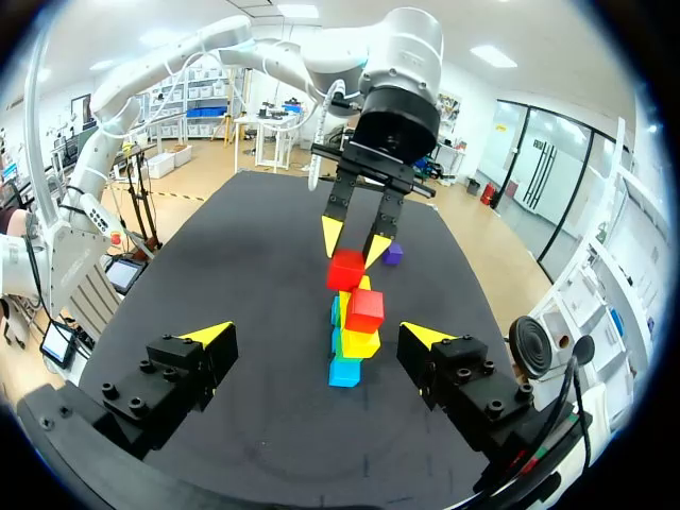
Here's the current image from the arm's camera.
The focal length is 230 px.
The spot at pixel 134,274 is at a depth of 71.3 cm.
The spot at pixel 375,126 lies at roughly 16.3 cm from the camera.
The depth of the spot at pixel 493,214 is 306.6 cm.
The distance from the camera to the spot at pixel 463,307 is 36.1 cm.
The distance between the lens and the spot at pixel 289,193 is 59.0 cm.
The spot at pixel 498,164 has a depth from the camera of 320.3 cm.
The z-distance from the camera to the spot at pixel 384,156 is 20.2 cm.
